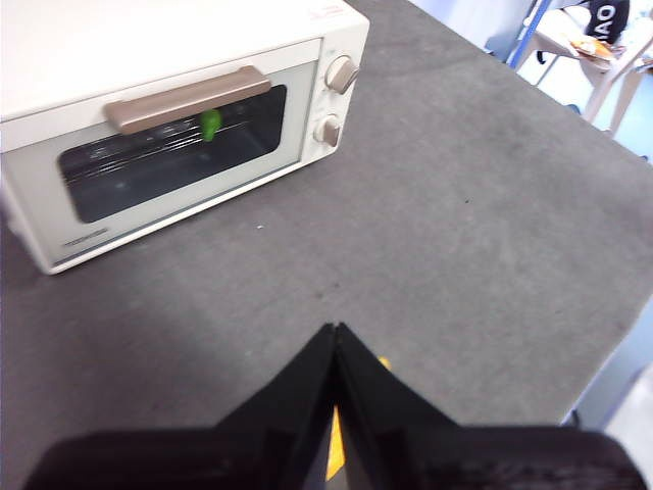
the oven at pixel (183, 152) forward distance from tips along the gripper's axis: 33.9 cm
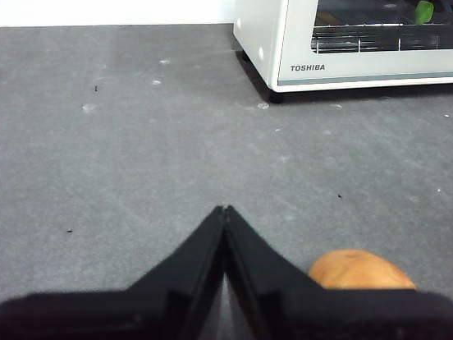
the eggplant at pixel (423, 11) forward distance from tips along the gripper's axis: 33.8 cm
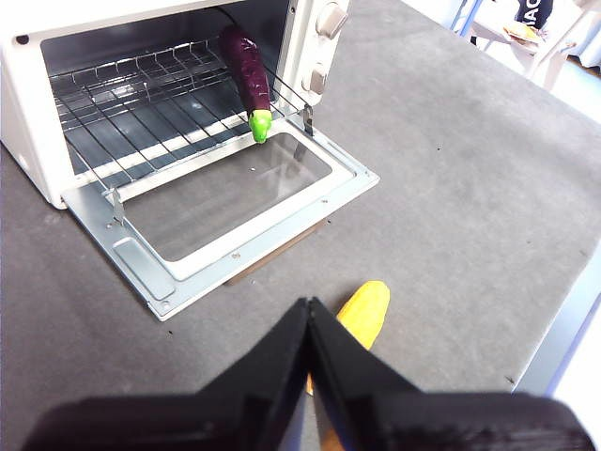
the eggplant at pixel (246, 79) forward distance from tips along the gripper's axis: 38.3 cm
